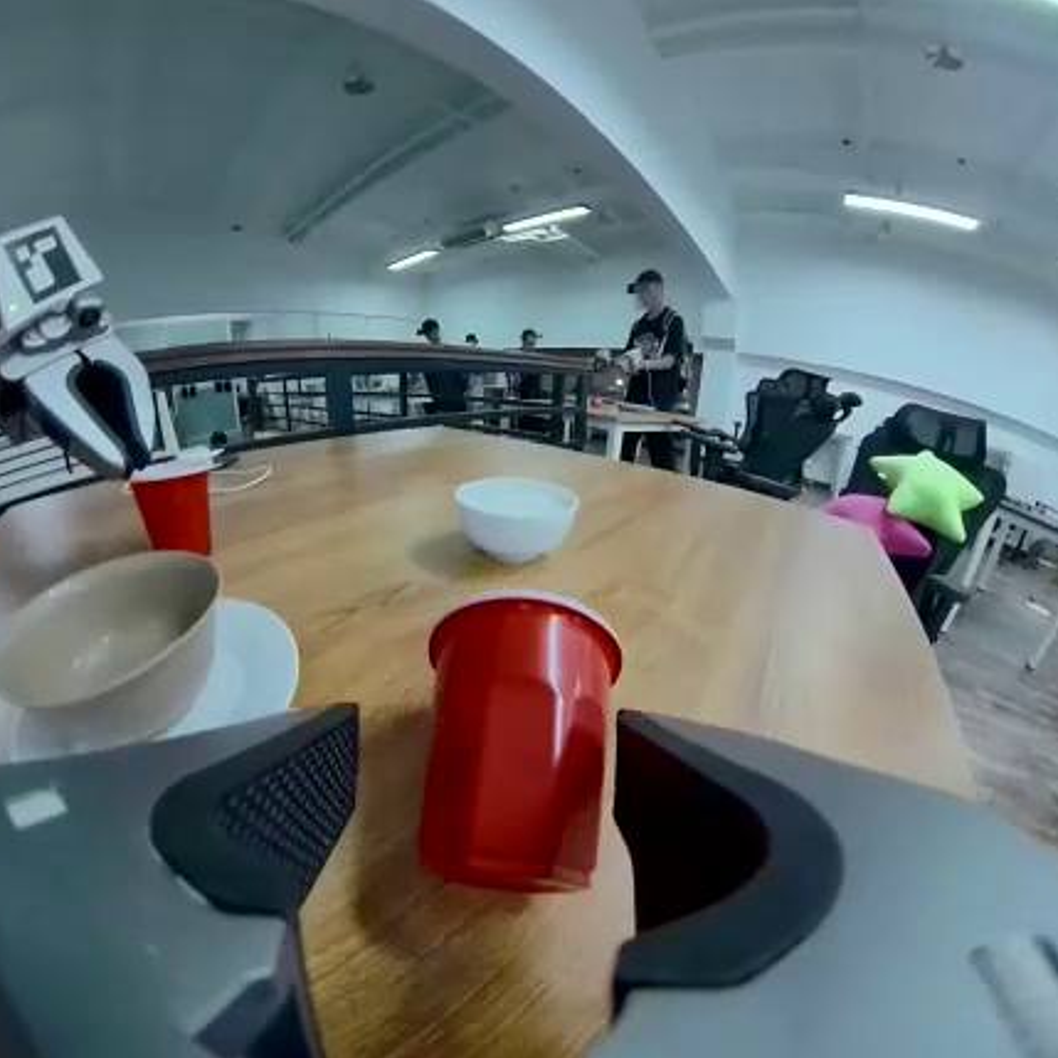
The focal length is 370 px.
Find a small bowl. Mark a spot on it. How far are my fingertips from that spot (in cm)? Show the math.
Where the fingertips would meet: pixel (458, 708), depth ≈ 10.7 cm
Small bowl: pixel (514, 521), depth ≈ 25.8 cm
Forward = object depth − fingertip depth = 25.8 − 10.7 = 15.1 cm
Right of the fingertips ≈ 2.9 cm
Down from the fingertips ≈ -6.1 cm
Distance = √(forward² + right² + down²) = √(15.1² + 2.9² + (-6.1)²) = 16.5 cm
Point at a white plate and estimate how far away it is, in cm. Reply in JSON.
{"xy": [250, 684], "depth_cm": 15.5}
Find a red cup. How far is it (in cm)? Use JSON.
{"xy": [168, 492], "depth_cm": 22.6}
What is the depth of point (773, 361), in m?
3.719
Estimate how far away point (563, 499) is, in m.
0.314
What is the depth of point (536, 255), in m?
5.080
